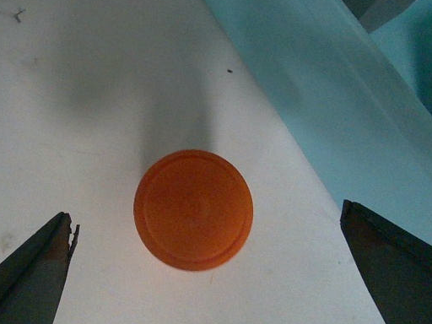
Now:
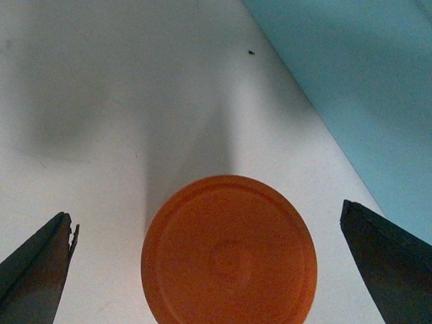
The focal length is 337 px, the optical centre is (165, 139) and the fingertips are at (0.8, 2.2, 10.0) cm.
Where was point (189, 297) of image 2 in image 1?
[165, 228]
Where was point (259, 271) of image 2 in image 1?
[213, 213]
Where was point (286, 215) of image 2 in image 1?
[233, 177]
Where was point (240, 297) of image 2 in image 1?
[199, 229]
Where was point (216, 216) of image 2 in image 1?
[186, 176]
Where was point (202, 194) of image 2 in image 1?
[177, 161]
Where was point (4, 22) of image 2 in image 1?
[33, 43]
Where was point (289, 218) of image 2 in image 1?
[235, 180]
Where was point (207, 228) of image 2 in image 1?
[179, 184]
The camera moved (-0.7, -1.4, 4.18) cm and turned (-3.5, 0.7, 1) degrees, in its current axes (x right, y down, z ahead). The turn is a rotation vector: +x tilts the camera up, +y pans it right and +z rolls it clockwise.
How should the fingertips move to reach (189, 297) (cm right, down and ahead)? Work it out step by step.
In image 1: (165, 228)
Lens distortion: small
With the camera's turn undone = (165, 228) rotated by (3.5, -0.7, -1) degrees = (162, 206)
Shift in y = 206 − 297 = -91 px
Pixels from centre = 206 − 139 = 67 px
Depth = (focal length × move down − pixels from centre × move ahead) ÷ shift = (337 × (-1.4) − 67 × 4.18) ÷ (-91) = (-471.8 − 280.06) ÷ (-91) = -751.86 ÷ (-91) = 8.3 cm
Right of the camera = (x − centre x) × depth ÷ focal length = (189 − 165) × 8.3 ÷ 337 = 0.6 cm
Down from the camera = (y − centre y) × depth ÷ focal length = (297 − 139) × 8.3 ÷ 337 = 3.9 cm
From the fingertips = (right, down, depth) − fingertips = (0.6, 3.9, 8.3) − (0.8, 2.2, 10.0) = (-0.2, 1.7, -1.7) cm
Between the fingers? yes
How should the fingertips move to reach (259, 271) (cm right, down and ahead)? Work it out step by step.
In image 1: (213, 213)
Lens distortion: small
With the camera's turn undone = (213, 213) rotated by (3.5, -0.7, -1) degrees = (209, 191)
Shift in y = 191 − 271 = -80 px
Pixels from centre = 191 − 139 = 52 px
Depth = (focal length × move down − pixels from centre × move ahead) ÷ shift = (337 × (-1.4) − 52 × 4.18) ÷ (-80) = (-471.8 − 217.36) ÷ (-80) = -689.16 ÷ (-80) = 8.6 cm
Right of the camera = (x − centre x) × depth ÷ focal length = (259 − 165) × 8.6 ÷ 337 = 2.4 cm
Down from the camera = (y − centre y) × depth ÷ focal length = (271 − 139) × 8.6 ÷ 337 = 3.4 cm
From the fingertips = (right, down, depth) − fingertips = (2.4, 3.4, 8.6) − (0.8, 2.2, 10.0) = (1.6, 1.2, -1.4) cm
Between the fingers? yes
